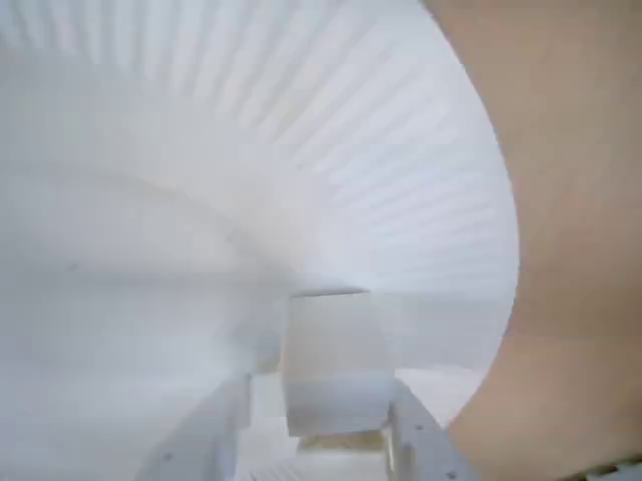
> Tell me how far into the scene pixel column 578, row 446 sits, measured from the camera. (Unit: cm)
Around 14.4 cm.
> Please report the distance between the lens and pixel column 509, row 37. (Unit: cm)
The depth is 6.1 cm.
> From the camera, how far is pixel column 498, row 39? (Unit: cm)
Estimated at 6.2 cm.
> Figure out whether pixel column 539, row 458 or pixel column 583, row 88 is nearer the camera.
Pixel column 583, row 88 is closer.
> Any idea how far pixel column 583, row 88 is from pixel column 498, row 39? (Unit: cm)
roughly 2.2 cm
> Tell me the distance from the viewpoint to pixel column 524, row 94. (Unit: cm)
Close to 6.7 cm.
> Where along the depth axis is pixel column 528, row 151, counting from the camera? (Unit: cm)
Around 7.3 cm.
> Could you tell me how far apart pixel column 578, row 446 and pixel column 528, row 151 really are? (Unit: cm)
Roughly 14.2 cm in a straight line.
